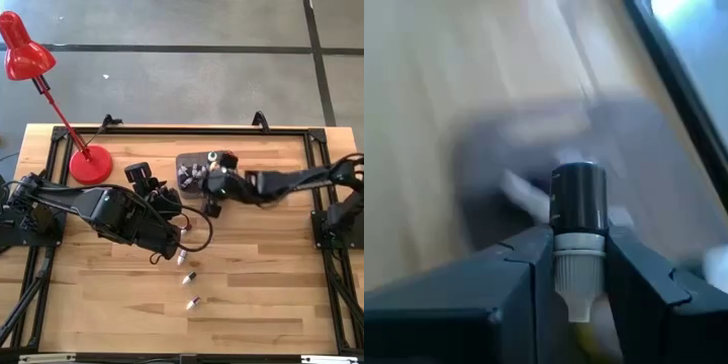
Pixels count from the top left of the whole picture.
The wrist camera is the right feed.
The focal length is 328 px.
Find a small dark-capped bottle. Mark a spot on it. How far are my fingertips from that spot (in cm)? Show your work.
Where the fingertips would meet: pixel (581, 237), depth ~ 10.9 cm
Small dark-capped bottle: pixel (580, 227), depth ~ 9.5 cm
Forward = object depth - fingertip depth = 9.5 - 10.9 = -1.4 cm
Right of the fingertips ~ -0.2 cm
Down from the fingertips ~ -0.5 cm
Distance = sqrt(forward**2 + right**2 + down**2) = sqrt((-1.4)**2 + (-0.2)**2 + (-0.5)**2) = 1.5 cm
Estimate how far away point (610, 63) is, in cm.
34.4
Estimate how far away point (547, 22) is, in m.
0.33
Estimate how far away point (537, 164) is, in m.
0.25
